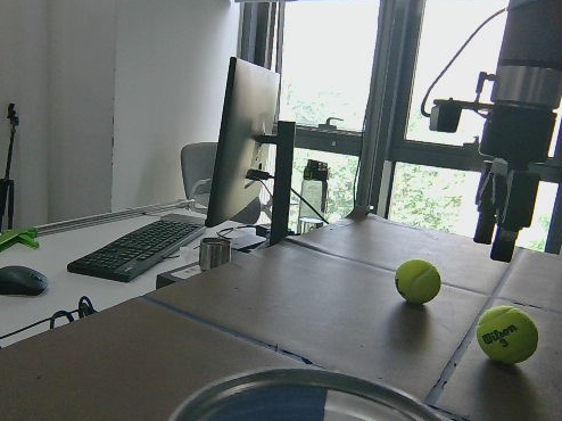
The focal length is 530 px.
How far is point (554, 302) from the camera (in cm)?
86.3
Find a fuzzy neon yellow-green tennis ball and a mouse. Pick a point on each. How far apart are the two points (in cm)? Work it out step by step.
Fuzzy neon yellow-green tennis ball: pixel (507, 333), depth ≈ 61.0 cm
Mouse: pixel (14, 279), depth ≈ 96.1 cm
Offset across the image ≈ 73.0 cm
Depth offset = 96.1 - 61.0 = 35.1 cm
Distance = √(offset across the image² + depth offset²) = √(73.0² + 35.1²) = 81.0 cm
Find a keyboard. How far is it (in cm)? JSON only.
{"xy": [127, 256], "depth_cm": 115.7}
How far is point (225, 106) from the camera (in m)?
0.967
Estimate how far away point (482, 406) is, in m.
0.538
